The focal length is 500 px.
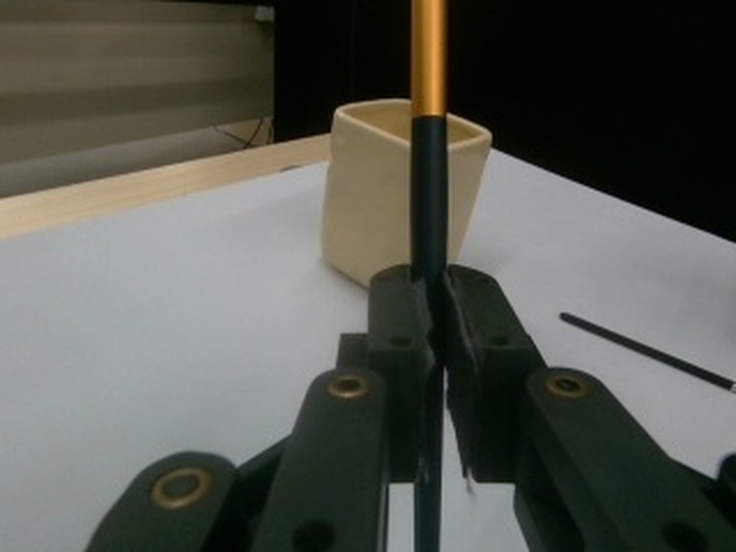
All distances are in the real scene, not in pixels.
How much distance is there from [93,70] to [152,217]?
1212mm

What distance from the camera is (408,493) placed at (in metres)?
0.221

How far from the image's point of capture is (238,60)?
164.2 centimetres

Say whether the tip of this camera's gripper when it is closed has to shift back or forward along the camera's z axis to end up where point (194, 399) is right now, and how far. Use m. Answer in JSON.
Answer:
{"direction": "forward", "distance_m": 0.134}

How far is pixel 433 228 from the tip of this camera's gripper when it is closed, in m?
0.029

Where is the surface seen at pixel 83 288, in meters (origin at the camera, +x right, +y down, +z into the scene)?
(-0.169, 0.008, 0.301)

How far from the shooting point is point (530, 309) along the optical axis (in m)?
0.358

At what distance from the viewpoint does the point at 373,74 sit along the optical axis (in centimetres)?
139.8

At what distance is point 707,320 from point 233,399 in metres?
0.359

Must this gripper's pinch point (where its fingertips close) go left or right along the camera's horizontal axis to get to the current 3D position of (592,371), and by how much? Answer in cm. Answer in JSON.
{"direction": "right", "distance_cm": 12.9}

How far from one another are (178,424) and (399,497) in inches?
4.19

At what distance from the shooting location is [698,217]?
0.880 meters

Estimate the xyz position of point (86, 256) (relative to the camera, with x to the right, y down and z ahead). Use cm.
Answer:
(-18.3, -1.3, 32.8)

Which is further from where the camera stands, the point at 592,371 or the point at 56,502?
the point at 592,371

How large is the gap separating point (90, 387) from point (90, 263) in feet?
0.362

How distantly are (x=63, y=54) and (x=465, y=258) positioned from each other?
131.5 cm

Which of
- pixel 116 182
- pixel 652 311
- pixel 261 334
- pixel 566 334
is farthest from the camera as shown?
pixel 116 182

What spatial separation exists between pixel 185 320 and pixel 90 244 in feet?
0.345

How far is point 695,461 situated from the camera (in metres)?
0.261

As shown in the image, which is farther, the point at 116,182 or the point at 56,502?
the point at 116,182

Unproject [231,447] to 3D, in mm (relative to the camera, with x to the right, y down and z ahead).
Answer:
(-62, 78, 227)

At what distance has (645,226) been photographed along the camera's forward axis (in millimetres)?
520

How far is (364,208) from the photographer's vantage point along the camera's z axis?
1.016 ft

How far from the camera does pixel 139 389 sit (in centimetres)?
24.6

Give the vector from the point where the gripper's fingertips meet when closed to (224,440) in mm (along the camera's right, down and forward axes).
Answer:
(-79, 68, 117)

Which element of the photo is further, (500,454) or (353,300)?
(353,300)

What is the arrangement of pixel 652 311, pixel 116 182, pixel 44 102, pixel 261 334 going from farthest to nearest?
pixel 44 102 → pixel 116 182 → pixel 652 311 → pixel 261 334
